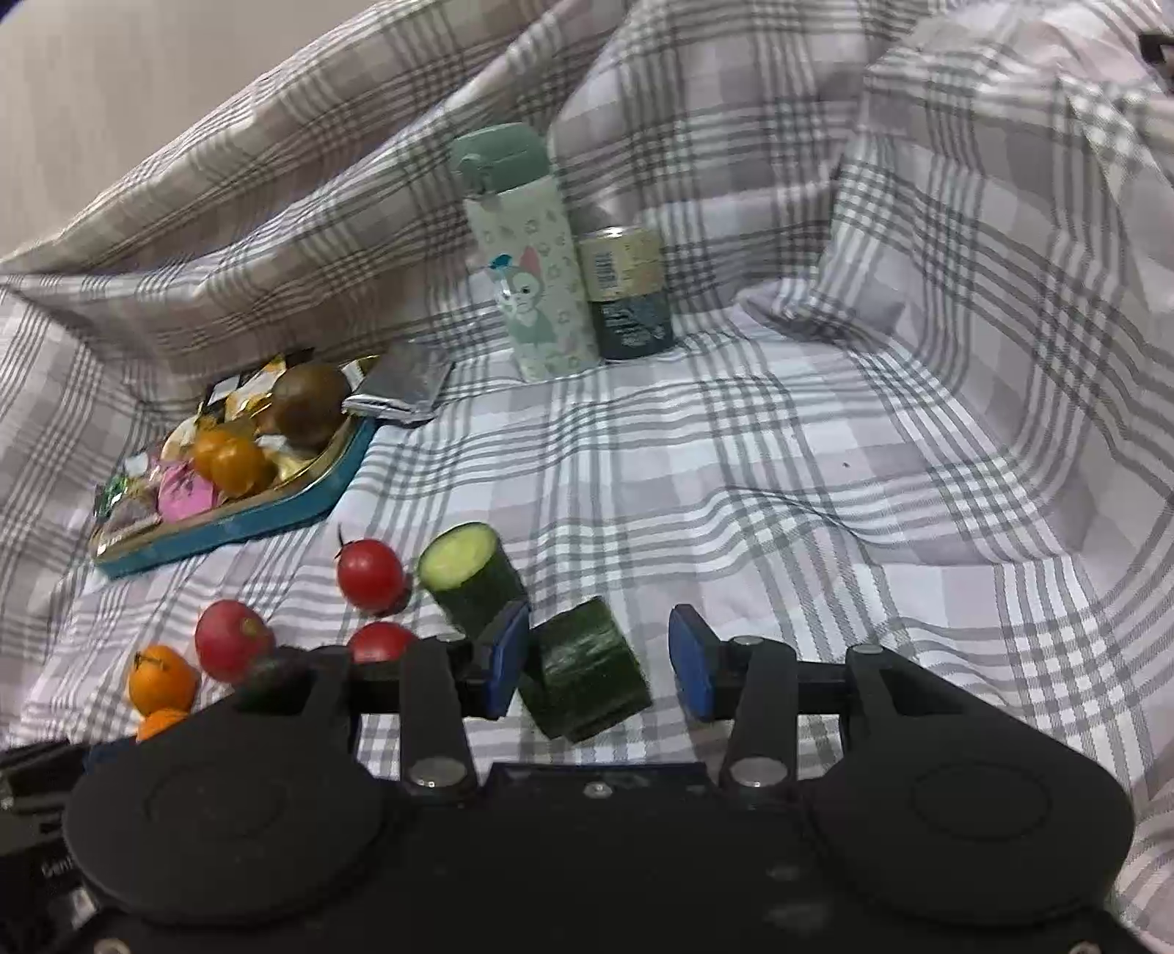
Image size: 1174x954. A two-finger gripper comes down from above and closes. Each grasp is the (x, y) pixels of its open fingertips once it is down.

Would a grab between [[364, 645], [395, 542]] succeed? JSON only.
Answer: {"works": true}

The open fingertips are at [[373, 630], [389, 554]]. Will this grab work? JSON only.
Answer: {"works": true}

